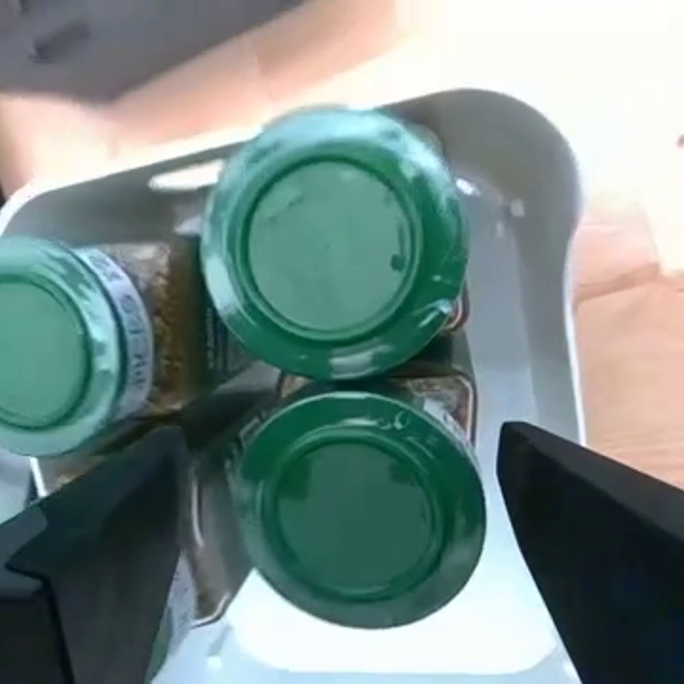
Camera's view: is rightward or leftward the way to push the green lid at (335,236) so it ends up touching the green-lidded jar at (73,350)?
Answer: leftward
If the green lid and the green-lidded jar exchange spots in this image, where does the green lid sit relative to the green-lidded jar, left or right?
Answer: left
If the image is read out row by row starting from the top, is the green lid reached before the green-lidded jar?
Answer: yes
